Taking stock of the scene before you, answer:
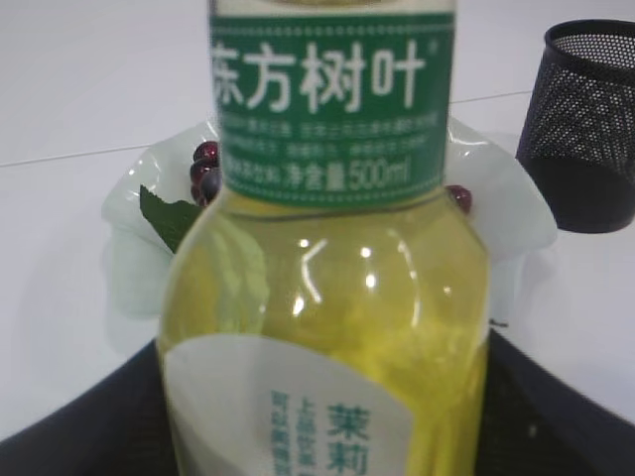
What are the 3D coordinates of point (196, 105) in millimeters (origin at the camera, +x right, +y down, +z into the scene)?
(-115, -109, 462)

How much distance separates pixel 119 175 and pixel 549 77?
0.297 metres

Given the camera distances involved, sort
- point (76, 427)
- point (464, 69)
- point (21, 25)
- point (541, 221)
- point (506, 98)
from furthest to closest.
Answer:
point (21, 25)
point (464, 69)
point (506, 98)
point (541, 221)
point (76, 427)

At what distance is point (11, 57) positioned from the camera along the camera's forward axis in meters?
0.574

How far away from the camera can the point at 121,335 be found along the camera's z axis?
250mm

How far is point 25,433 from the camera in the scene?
72 mm

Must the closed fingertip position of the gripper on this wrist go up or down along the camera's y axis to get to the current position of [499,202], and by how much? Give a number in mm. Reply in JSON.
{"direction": "up", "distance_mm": 41}

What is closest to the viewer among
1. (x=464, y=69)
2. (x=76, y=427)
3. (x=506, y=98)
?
(x=76, y=427)

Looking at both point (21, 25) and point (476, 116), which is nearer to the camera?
point (476, 116)

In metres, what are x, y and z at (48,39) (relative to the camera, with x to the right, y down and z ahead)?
(-0.340, -0.229, 0.620)

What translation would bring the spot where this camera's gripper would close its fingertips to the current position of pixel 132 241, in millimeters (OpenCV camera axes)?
(-91, -22, 114)

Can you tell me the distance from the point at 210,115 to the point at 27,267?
8.25 inches

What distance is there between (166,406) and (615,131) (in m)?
0.261

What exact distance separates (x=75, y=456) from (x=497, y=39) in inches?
24.24

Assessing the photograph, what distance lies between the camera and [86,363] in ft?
0.777

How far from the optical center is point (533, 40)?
570 millimetres

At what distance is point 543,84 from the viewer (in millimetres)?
281

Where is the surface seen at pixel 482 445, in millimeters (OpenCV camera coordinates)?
(33, 46, 100)

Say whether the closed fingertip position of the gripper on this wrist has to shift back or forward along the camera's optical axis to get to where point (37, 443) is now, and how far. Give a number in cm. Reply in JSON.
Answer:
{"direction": "back", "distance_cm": 5.2}

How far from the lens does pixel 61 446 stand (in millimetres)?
68

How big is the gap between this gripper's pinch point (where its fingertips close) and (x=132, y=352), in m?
0.156

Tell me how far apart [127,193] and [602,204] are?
26.7 cm

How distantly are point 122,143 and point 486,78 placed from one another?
34.8cm

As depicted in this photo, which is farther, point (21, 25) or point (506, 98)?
point (21, 25)

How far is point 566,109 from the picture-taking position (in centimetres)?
26.8

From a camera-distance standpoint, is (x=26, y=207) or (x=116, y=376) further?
(x=26, y=207)

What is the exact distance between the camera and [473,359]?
103mm
